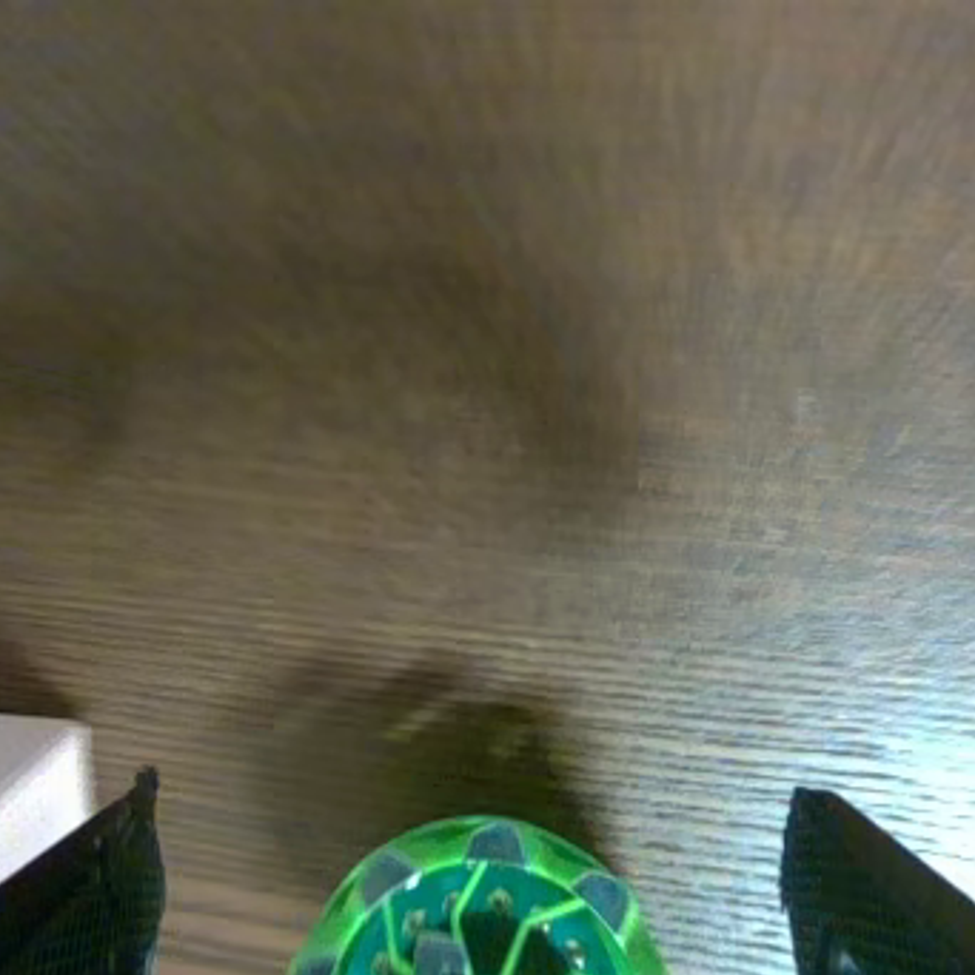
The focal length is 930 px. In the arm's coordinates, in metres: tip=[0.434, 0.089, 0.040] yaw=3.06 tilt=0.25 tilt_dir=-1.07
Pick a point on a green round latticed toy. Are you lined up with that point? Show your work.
Green round latticed toy: pixel (477, 927)
Spot straight below the gripper: (490, 678)
Error right in the picture ≈ 0.001 m
Error up in the picture ≈ -0.018 m
Picture right, in the arm's axes = (cos(yaw), sin(yaw)) = (cos(3.06), sin(3.06)) = (-0.997, 0.082)
Picture up, in the arm's axes = (-sin(yaw), cos(yaw)) = (-0.082, -0.997)
Move = error right × picture right + error up × picture up = 0.001 × (-0.997, 0.082) + (-0.018) × (-0.082, -0.997) = (0.000, 0.018) m
Target = tip + move = (0.434, 0.089) + (0.000, 0.018) = (0.434, 0.107) m
Length of the move = √(0.000² + 0.018²) = 0.018 m
Lined up (within 0.02 m)? 0.018 < 0.02, so yes
